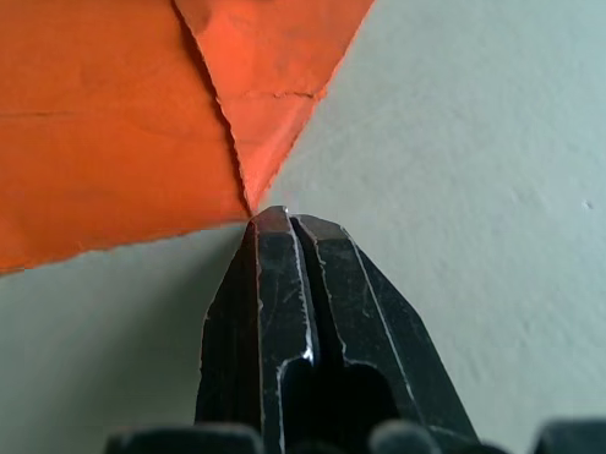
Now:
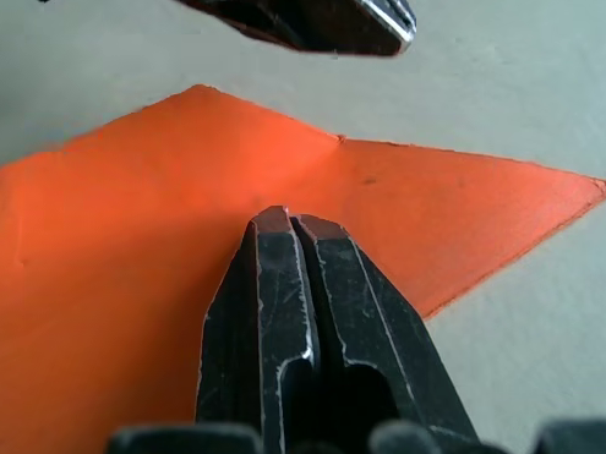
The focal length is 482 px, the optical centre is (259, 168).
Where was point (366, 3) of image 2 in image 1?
moved
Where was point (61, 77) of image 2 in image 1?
out of view
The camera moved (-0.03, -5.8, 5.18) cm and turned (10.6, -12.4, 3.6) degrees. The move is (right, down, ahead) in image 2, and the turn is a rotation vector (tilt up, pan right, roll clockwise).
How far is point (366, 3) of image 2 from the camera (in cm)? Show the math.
In image 1: it moved, so can't triangulate
Estimated depth: about 8.0 cm
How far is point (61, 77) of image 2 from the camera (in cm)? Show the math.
In image 1: out of view, so can't triangulate
Estimated depth: about 14.2 cm
